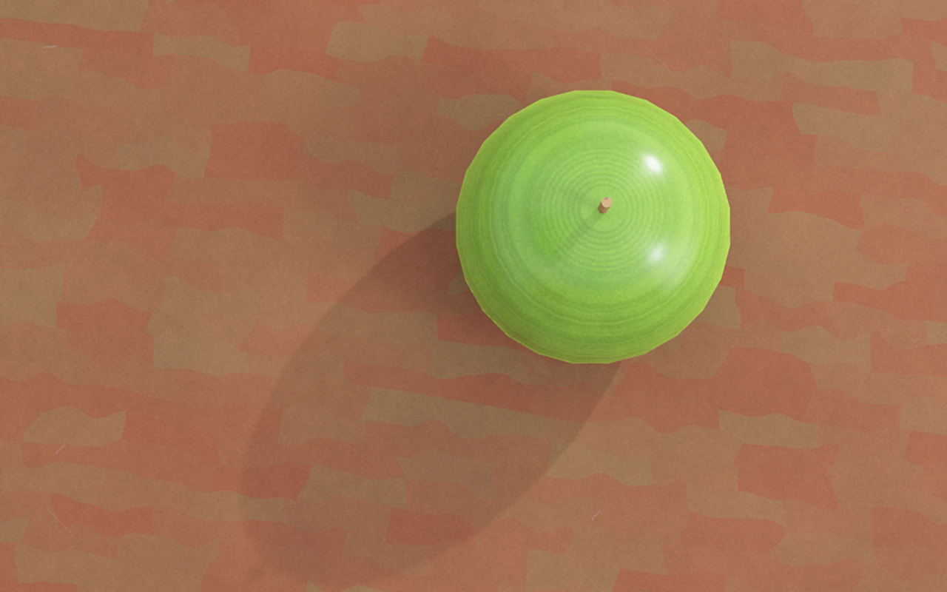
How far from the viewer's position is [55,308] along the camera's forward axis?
1.323 feet

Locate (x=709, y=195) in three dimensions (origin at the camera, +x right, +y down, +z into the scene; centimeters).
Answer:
(5.9, -2.5, 34.9)

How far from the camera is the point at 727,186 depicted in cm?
40.6

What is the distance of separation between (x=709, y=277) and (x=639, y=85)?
0.080 meters

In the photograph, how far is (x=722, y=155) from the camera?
1.335 ft

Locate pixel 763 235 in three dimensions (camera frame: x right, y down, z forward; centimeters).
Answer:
(8.4, -1.8, 40.5)

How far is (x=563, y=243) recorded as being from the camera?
13.33 inches

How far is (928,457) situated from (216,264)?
0.213 m

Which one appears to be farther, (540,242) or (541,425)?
(541,425)

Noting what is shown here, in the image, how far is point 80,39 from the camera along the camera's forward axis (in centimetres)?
41.0

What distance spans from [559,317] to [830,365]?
10.0cm

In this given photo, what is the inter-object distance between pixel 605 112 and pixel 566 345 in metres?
0.060

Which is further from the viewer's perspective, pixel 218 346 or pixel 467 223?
pixel 218 346

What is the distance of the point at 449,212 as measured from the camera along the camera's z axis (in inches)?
15.97

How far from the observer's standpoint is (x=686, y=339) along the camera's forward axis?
15.83 inches

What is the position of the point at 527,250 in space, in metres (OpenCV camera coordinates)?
(0.013, -0.011, 0.342)

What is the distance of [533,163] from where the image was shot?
1.127 feet

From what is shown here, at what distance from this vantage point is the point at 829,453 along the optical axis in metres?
0.399

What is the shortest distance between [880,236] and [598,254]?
0.111m

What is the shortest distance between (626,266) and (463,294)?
0.077 meters

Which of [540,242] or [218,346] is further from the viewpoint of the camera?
[218,346]
